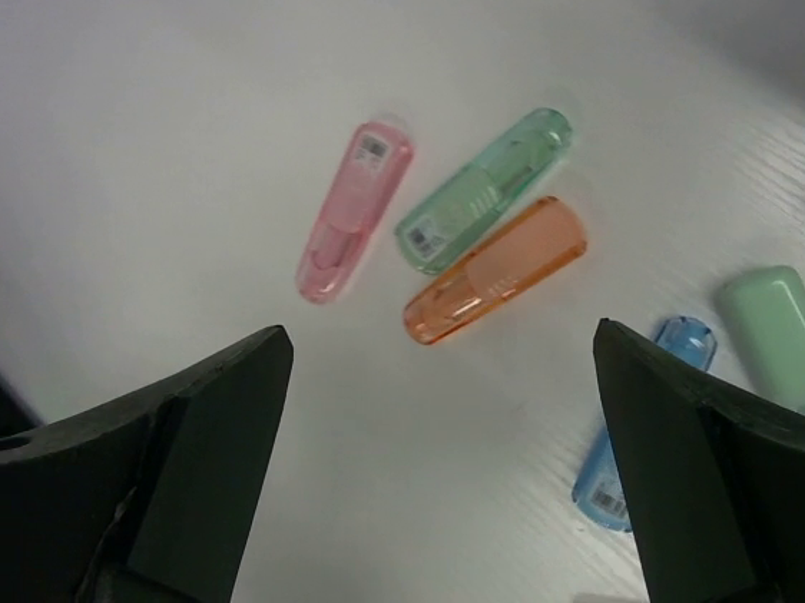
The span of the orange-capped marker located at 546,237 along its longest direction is 0.084 metres.
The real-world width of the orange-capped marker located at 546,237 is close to 0.024 metres.
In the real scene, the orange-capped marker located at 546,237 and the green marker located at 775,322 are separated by 0.083 metres, point to point.
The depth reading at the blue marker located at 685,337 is 0.203 metres.
